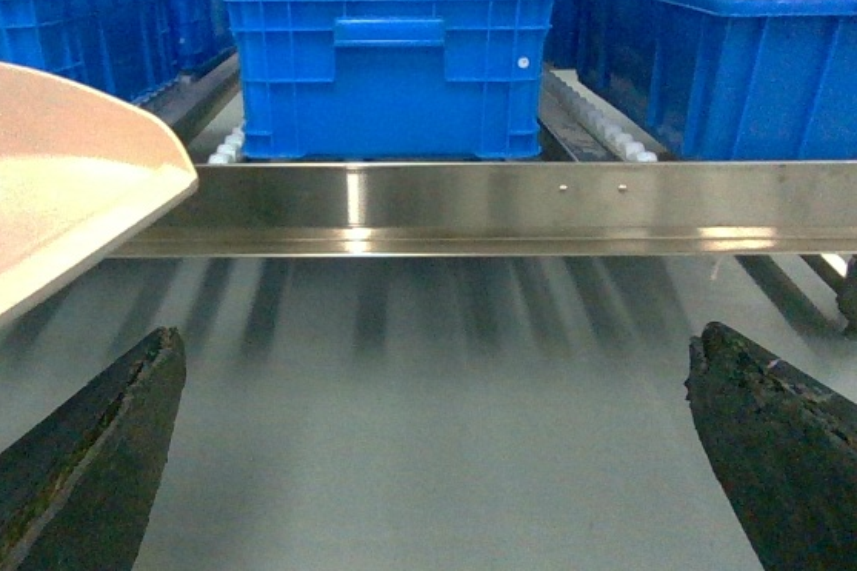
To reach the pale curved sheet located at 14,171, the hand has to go left.
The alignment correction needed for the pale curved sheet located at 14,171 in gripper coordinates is 20.0 cm to the left and 6.8 cm down.
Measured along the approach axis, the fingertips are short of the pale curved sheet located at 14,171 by 20.6 cm.
